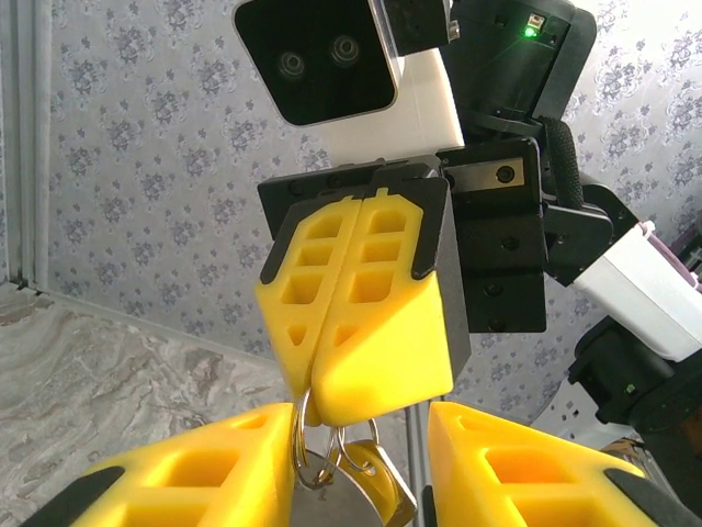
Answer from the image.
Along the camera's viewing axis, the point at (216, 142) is 64.6 centimetres out.
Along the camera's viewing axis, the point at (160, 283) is 77.6 centimetres out.
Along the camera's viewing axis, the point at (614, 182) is 65.0 centimetres out.
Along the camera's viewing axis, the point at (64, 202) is 70.2 centimetres out.
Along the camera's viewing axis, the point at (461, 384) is 85.5 centimetres out.
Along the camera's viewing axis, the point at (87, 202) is 70.1 centimetres out.
